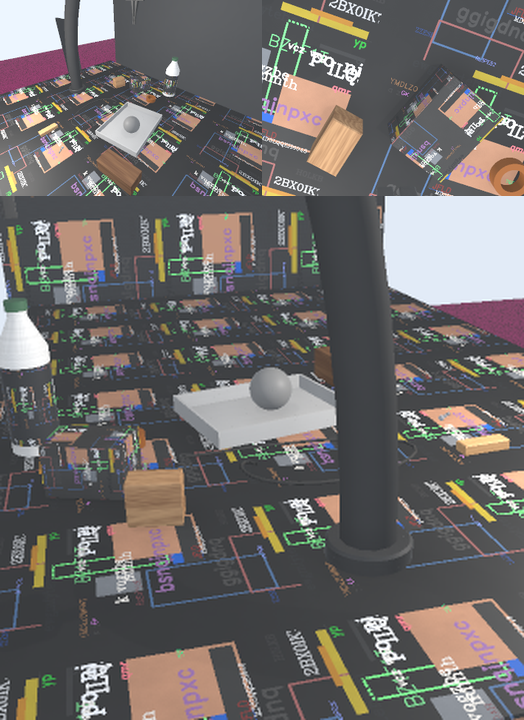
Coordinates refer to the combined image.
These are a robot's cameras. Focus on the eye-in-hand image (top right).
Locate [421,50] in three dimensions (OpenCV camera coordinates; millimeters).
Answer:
(34, -57, 454)

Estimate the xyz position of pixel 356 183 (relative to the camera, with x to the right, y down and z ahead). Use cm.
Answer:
(-5.0, 11.5, 49.7)

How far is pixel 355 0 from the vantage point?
1.418 feet

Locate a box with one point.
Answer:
(441, 124)

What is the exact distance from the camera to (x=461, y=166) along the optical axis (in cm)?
50.1

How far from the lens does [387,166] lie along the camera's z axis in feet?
1.62

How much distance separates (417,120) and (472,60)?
0.11 meters

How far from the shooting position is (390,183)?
500 millimetres

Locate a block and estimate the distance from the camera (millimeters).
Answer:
(336, 141), 421 millimeters

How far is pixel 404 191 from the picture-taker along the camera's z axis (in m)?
0.12

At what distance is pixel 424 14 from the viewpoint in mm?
443

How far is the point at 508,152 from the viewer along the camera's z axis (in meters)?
0.50

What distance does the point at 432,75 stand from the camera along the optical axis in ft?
1.50
